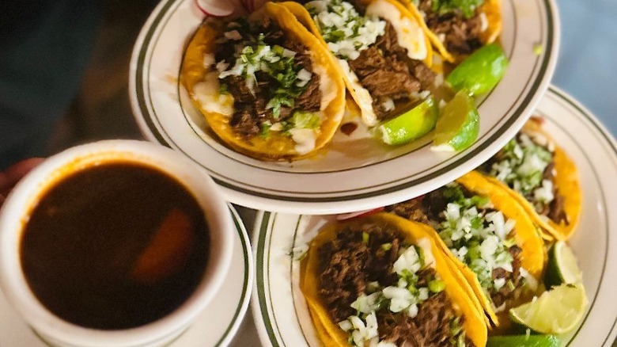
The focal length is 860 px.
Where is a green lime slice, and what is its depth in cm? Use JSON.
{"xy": [553, 310], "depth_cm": 56.5}
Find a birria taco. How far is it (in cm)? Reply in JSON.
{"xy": [483, 239], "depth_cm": 57.3}
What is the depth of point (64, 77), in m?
0.630
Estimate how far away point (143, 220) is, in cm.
45.2
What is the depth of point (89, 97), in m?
0.639
